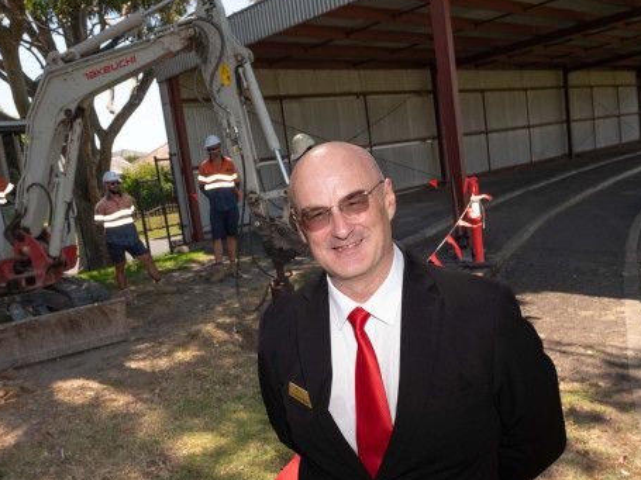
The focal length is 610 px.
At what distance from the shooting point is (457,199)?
1056 cm

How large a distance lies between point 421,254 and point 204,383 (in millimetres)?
5846

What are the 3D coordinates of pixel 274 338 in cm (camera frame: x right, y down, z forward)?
(-15, 31, 192)

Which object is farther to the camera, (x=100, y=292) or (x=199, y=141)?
(x=199, y=141)

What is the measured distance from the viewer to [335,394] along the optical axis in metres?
1.76

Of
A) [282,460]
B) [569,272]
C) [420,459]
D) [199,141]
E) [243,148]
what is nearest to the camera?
[420,459]

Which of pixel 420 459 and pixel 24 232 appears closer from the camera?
pixel 420 459

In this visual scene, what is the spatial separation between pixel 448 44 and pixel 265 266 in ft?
16.5

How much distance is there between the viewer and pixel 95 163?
14.9 meters

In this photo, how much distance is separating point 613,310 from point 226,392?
4635 mm

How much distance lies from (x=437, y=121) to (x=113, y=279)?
1690 centimetres

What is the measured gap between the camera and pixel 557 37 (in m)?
20.7

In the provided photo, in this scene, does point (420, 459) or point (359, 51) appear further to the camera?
point (359, 51)

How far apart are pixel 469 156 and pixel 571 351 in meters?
21.2

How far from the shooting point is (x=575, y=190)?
17.9 metres

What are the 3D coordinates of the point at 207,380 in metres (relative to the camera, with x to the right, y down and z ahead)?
(-1.20, 1.50, 6.33)

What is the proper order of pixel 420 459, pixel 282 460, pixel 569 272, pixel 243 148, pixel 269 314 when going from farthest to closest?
pixel 569 272, pixel 243 148, pixel 282 460, pixel 269 314, pixel 420 459

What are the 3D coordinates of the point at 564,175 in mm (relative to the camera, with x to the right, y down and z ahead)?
(8643, -2274, 23006)

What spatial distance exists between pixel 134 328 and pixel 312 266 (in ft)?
11.3

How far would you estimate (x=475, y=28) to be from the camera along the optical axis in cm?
1859

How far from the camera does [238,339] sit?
752 cm

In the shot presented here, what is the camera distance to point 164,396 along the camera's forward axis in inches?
238

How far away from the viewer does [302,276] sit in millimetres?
10038
